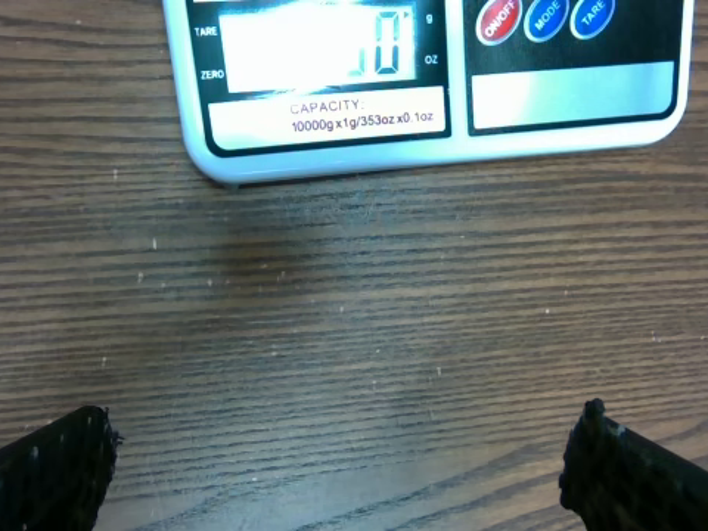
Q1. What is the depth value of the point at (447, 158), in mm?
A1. 140mm from the camera.

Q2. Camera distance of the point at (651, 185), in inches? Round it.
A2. It's 7in away.

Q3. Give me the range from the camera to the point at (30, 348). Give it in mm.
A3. The point at (30, 348) sits about 139mm away.

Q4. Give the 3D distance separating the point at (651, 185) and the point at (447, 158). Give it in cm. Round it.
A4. ~8cm

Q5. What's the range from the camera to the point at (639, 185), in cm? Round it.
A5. It's about 17cm away.

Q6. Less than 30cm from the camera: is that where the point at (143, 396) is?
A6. yes

